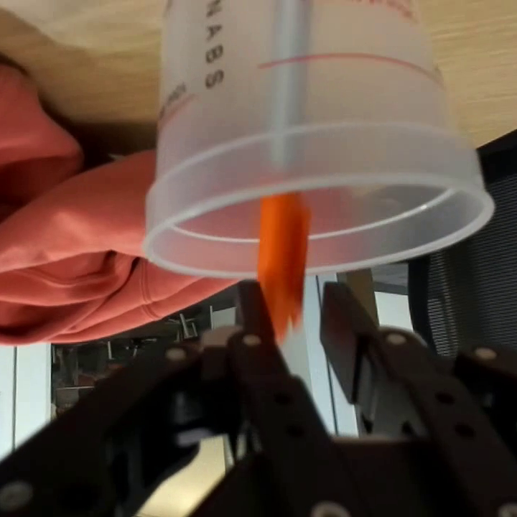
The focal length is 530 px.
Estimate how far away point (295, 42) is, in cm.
13.8
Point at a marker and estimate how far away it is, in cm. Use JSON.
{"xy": [283, 251], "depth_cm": 16.5}
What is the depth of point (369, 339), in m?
0.130
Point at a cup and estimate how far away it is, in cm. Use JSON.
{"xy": [362, 100], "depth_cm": 13.1}
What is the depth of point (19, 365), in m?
2.722
